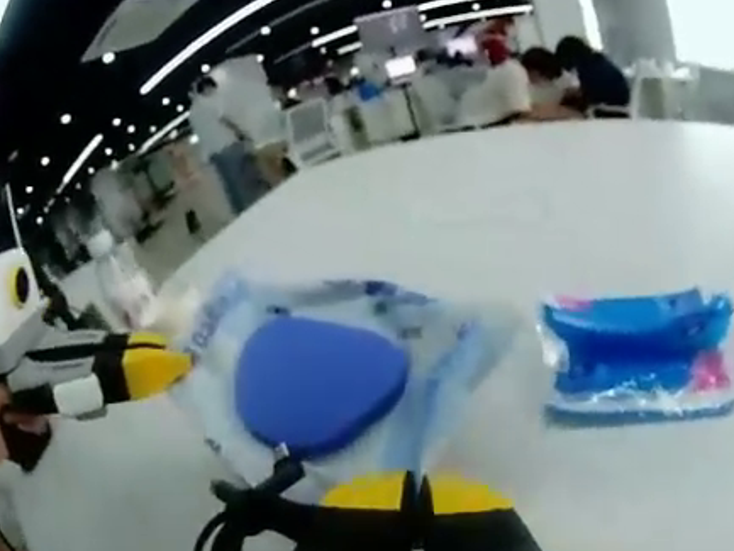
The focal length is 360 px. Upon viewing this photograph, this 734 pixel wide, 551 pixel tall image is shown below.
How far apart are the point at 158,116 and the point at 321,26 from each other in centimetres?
272.7

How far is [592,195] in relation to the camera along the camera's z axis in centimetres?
38.7

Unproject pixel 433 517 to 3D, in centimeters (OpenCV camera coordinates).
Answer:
(1.5, 6.1, 7.5)

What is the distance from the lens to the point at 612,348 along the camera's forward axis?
0.174 meters

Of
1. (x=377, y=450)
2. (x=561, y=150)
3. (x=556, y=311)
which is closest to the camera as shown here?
(x=377, y=450)

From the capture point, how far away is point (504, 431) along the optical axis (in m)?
0.180

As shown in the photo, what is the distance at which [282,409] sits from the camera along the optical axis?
0.547 ft

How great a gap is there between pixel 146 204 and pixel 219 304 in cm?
554.5

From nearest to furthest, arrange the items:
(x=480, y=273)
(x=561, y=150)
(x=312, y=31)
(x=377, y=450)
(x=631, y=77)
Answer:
(x=377, y=450)
(x=480, y=273)
(x=561, y=150)
(x=631, y=77)
(x=312, y=31)

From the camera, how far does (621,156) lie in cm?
48.4

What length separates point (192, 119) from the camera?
304.7cm

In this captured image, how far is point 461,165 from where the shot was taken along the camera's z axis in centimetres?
64.2

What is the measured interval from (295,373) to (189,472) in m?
0.157

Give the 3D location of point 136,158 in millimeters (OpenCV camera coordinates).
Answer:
(-3511, -1837, 4422)

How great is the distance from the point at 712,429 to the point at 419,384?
17.5cm

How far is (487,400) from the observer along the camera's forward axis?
0.203 m

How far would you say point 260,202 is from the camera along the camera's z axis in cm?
94.2

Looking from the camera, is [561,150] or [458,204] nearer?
[458,204]

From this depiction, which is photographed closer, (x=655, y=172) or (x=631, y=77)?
(x=655, y=172)

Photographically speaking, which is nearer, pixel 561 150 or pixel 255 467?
pixel 255 467

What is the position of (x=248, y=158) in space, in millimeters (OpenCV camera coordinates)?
(-1187, -1166, 3304)

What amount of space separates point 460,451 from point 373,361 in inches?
3.05
